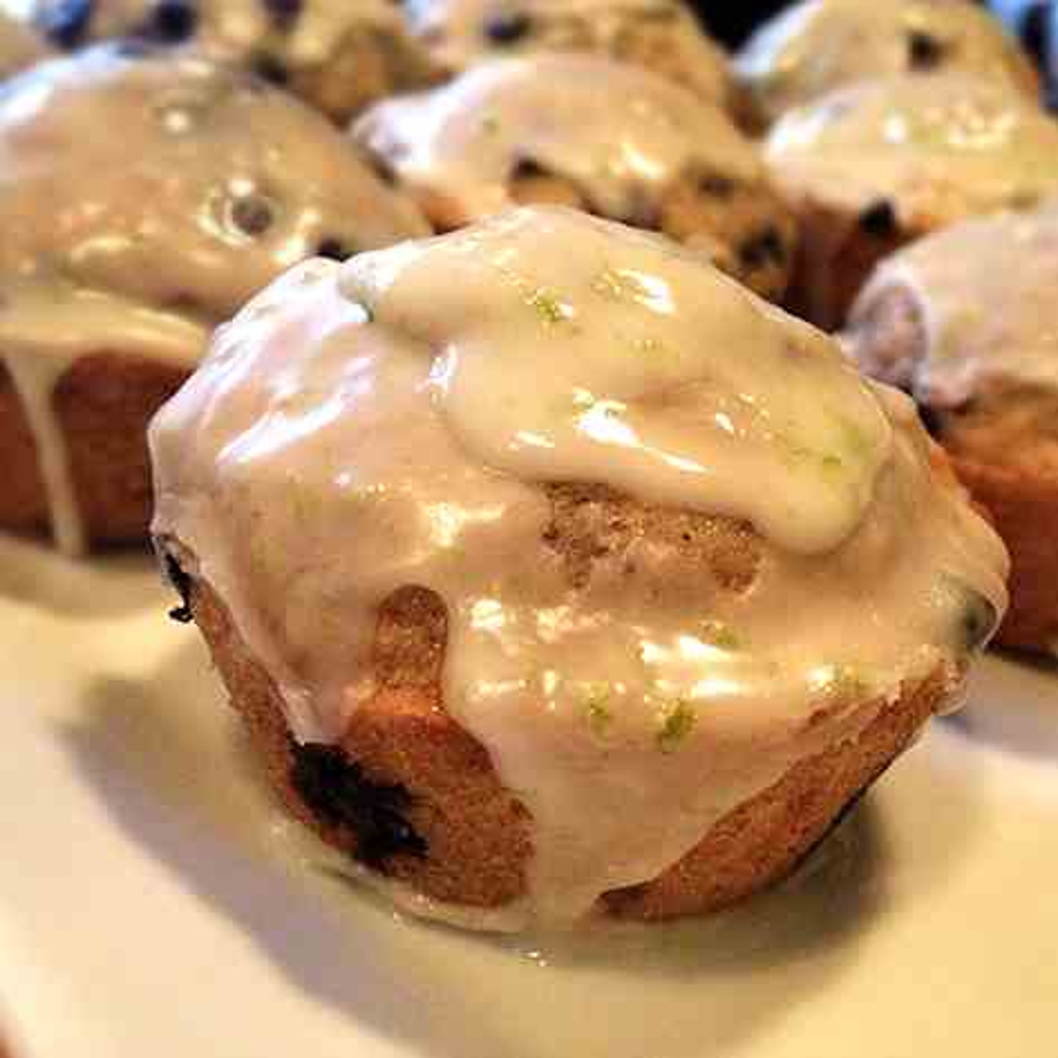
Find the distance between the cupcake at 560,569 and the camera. 19.2cm.
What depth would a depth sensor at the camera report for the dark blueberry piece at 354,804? 20.2cm.
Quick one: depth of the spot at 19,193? 24.8cm.
